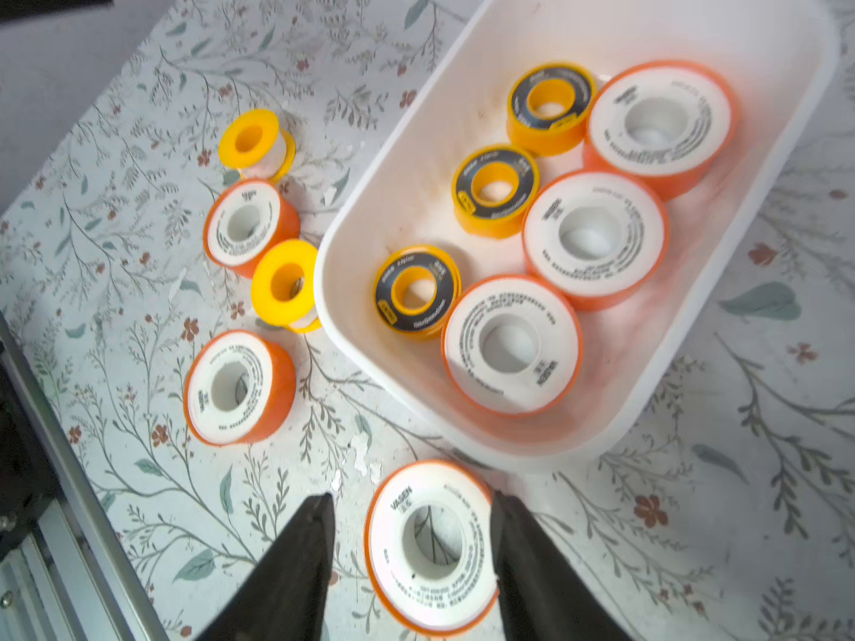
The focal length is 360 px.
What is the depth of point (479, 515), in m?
0.175
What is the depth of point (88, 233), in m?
0.373
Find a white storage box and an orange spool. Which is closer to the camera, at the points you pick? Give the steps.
White storage box: at (769, 43), depth ≈ 17.8 cm
Orange spool: at (252, 219), depth ≈ 28.5 cm
Comparison: 17.8 < 28.5
Closer: white storage box
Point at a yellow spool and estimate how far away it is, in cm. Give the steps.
Position in the image: (284, 272)
Opposite edges: (282, 242), (287, 328)
Apparent size = √((287 - 282)² + (328 - 242)²) = 86 px
Physical size ≈ 6.0 cm
Distance from the camera = focal length · physical size / apparent size = 360 · 6.0 / 86 = 25.1 cm
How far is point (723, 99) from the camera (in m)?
0.193
